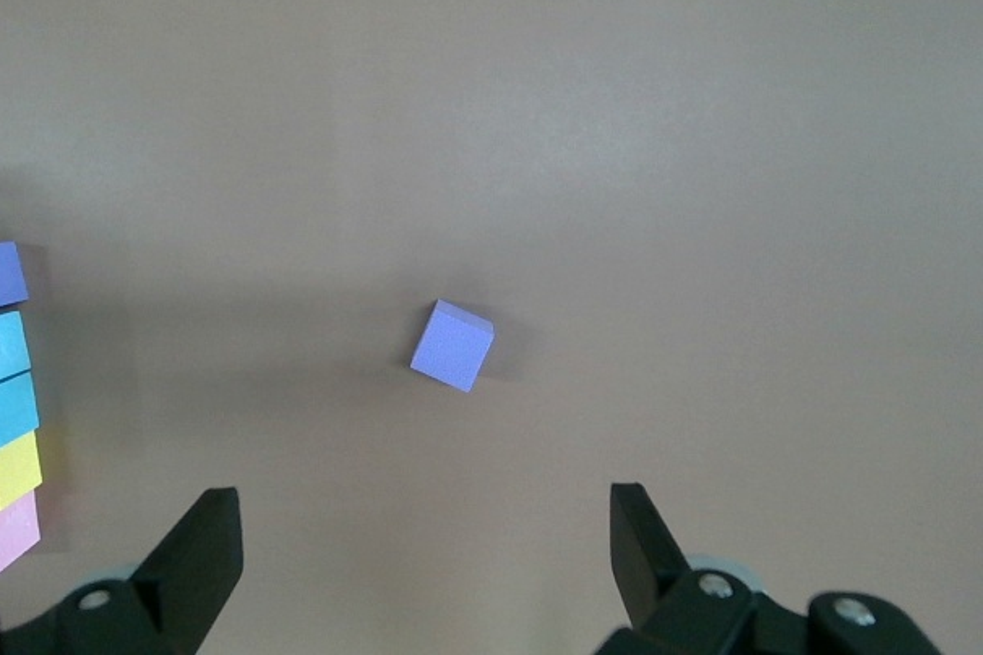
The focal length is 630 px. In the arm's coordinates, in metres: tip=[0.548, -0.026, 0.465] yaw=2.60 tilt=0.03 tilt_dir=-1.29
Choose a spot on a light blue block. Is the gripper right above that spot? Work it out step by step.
Light blue block: pixel (455, 346)
Spot straight below the gripper: (463, 283)
Offset right in the image ≈ -0.008 m
Offset up in the image ≈ -0.051 m
Image right, in the arm's axes = (cos(yaw), sin(yaw)) = (cos(2.60), sin(2.60)) = (-0.857, 0.516)
Image up, in the arm's axes = (-sin(yaw), cos(yaw)) = (-0.516, -0.857)
Move = offset right × image right + offset up × image up = -0.008 × (-0.857, 0.516) + (-0.051) × (-0.516, -0.857) = (0.033, 0.040) m
Goal = tip + move = (0.548, -0.026) + (0.033, 0.040) = (0.581, 0.014) m
Length of the move = √(0.033² + 0.040²) = 0.052 m
Lined up (within 0.02 m)? 0.052 ≥ 0.02, so no
